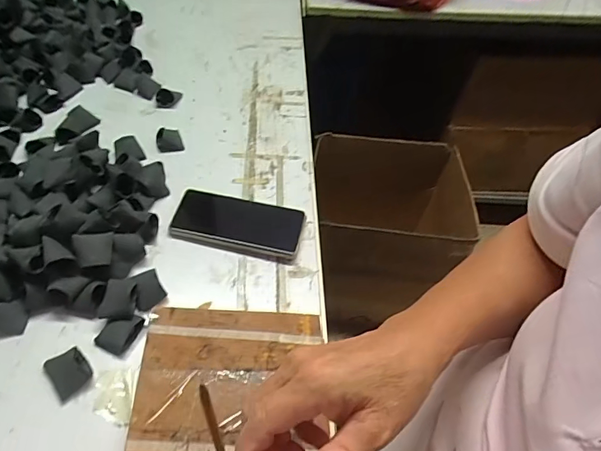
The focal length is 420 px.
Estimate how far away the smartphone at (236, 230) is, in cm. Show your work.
Opposite edges: (175, 212), (300, 237)
Physical size across the view: about 16.2 cm
Size in the image = sqrt((300 - 175)^2 + (237 - 212)^2) = 127 px
Depth = focal length * physical size / size in the image = 420 * 16.2 / 127 = 53.6 cm
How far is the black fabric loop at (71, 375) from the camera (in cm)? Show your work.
Opposite edges: (55, 356), (76, 395)
Physical size across the view: about 4.3 cm
Size in the image = sqrt((76 - 55)^2 + (395 - 356)^2) = 44 px
Depth = focal length * physical size / size in the image = 420 * 4.3 / 44 = 41.0 cm
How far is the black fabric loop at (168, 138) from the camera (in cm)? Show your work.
Opposite edges: (155, 142), (183, 142)
Physical size across the view: about 4.1 cm
Size in the image = 183 - 155 = 28 px
Depth = focal length * physical size / size in the image = 420 * 4.1 / 28 = 61.5 cm
